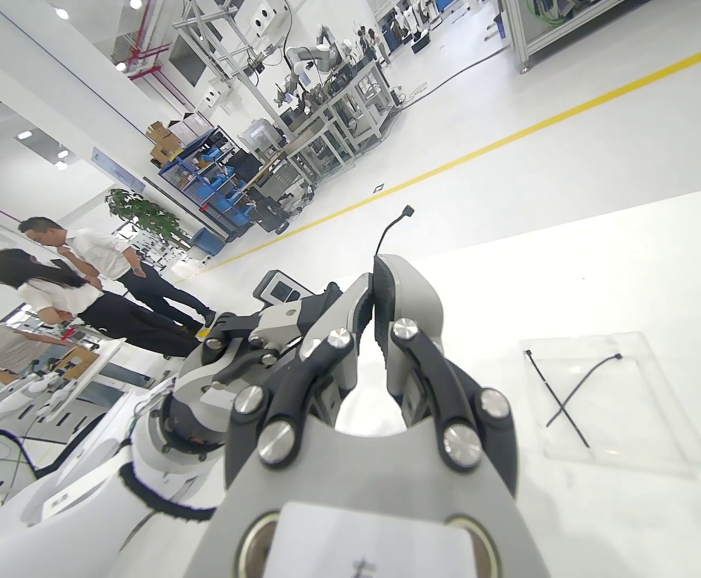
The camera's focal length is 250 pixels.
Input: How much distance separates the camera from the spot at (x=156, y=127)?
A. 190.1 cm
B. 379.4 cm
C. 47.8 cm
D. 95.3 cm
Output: B
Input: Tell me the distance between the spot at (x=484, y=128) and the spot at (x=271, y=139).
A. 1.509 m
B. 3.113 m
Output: B
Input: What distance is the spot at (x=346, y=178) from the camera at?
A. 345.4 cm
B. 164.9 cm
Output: A
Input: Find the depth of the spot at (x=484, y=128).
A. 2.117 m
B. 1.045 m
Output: A
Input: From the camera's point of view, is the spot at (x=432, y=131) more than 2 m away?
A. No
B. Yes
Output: B
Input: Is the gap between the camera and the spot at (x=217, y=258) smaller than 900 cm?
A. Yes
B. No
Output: A
